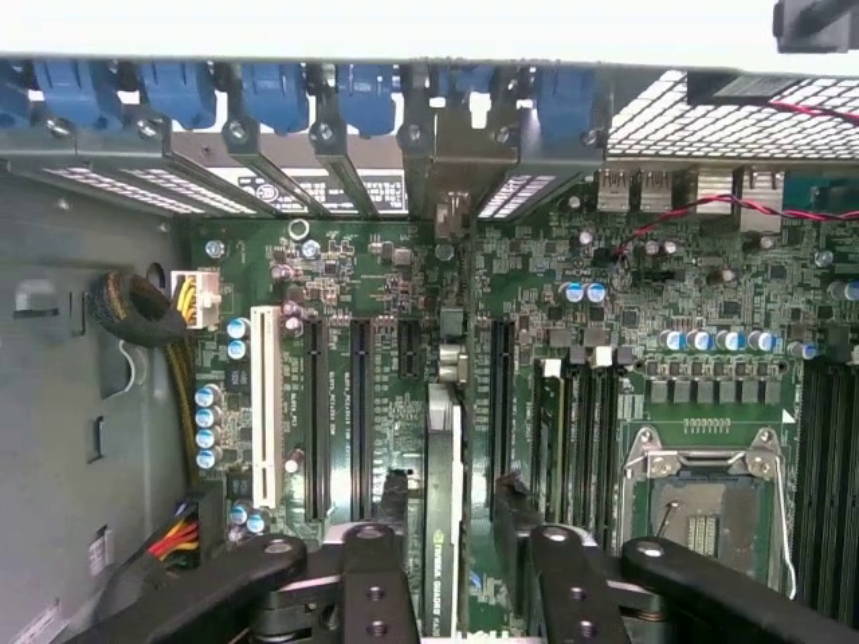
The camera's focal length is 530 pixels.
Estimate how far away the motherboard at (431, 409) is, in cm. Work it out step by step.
Real size ≈ 27.2 cm
Edge pixels: (198, 416), (803, 400)
Apparent size = sqrt((803 - 198)^2 + (416 - 400)^2) = 605 px
Distance = focal length * real size / apparent size = 530 * 27.2 / 605 = 23.8 cm
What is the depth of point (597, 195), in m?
0.22
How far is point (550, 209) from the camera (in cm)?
23.1
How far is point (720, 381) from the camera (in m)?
0.23
